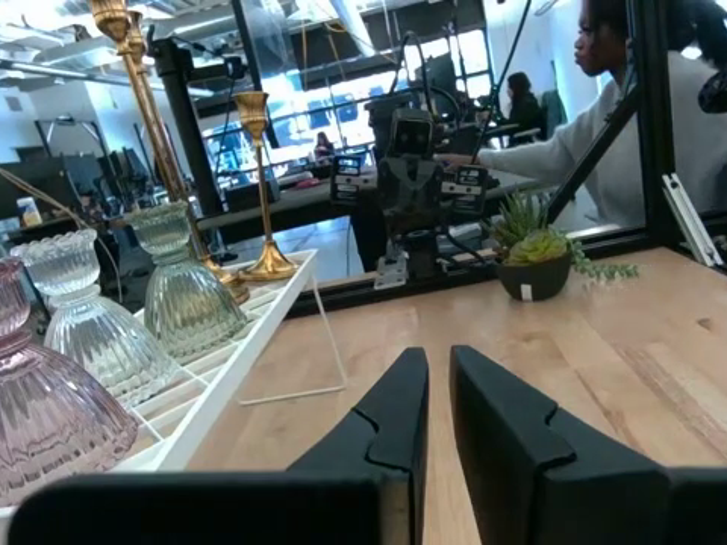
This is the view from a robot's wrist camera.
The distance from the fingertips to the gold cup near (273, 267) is 34.5 centimeters.
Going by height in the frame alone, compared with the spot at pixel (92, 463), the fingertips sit higher.
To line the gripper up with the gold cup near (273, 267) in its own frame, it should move 11.2 centimeters to the left and 8.5 centimeters down.
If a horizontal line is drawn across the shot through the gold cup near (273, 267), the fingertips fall below it.
